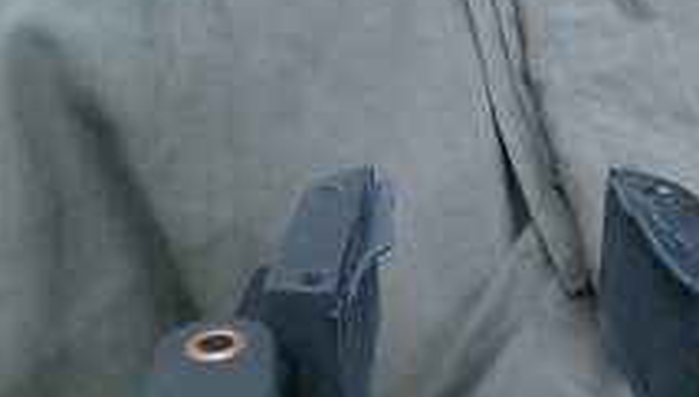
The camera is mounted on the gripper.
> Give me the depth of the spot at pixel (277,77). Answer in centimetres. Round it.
It's roughly 14 centimetres from the lens.
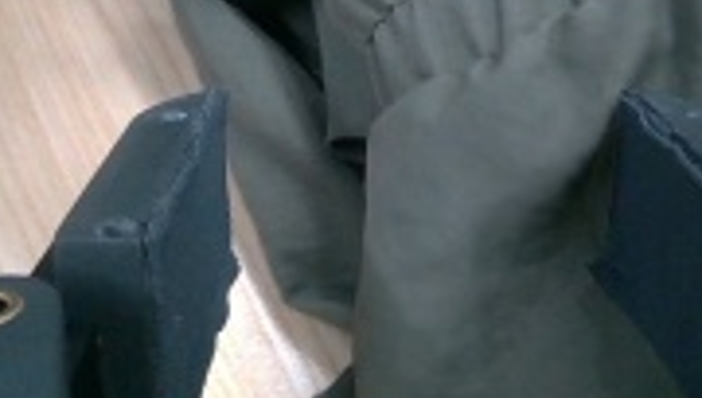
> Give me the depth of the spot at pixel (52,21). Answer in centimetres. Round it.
It's roughly 19 centimetres from the lens.
